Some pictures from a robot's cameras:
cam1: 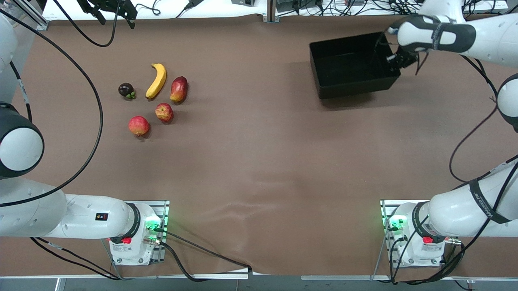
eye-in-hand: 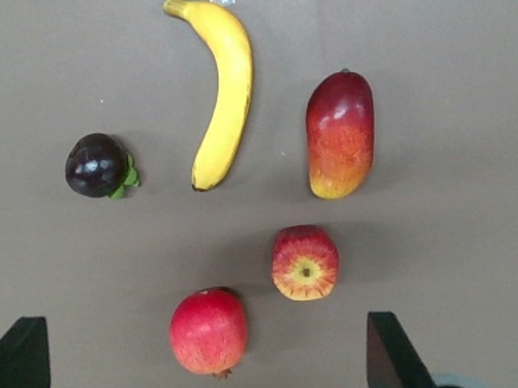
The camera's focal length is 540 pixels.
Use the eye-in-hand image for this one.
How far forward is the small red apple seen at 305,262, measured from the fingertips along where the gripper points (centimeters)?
32.2 cm.

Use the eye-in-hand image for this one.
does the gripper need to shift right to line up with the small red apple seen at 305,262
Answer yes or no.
Yes.

